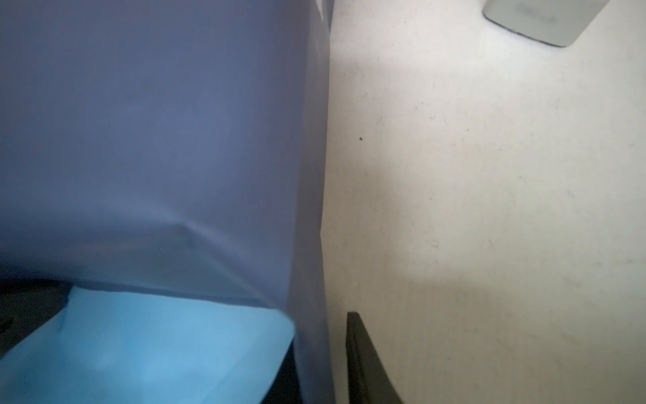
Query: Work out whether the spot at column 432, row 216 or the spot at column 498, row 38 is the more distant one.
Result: The spot at column 498, row 38.
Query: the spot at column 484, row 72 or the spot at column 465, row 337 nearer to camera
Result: The spot at column 465, row 337.
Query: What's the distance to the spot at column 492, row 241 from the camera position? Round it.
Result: ~11 cm.
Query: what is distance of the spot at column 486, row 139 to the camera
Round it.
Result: ~12 cm.
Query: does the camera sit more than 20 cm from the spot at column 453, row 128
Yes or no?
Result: No.
